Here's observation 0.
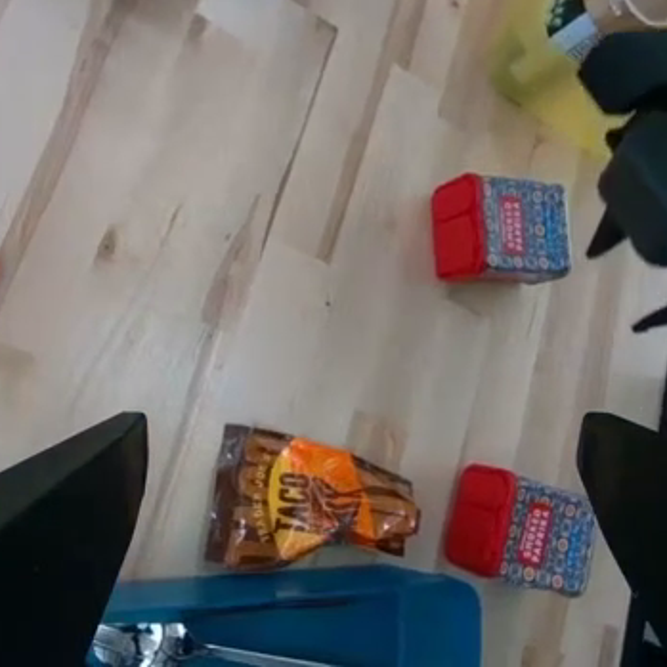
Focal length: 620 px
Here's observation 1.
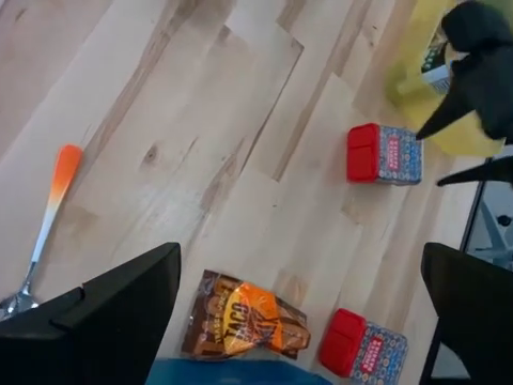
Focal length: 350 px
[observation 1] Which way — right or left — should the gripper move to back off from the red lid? Left
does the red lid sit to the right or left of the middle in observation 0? Right
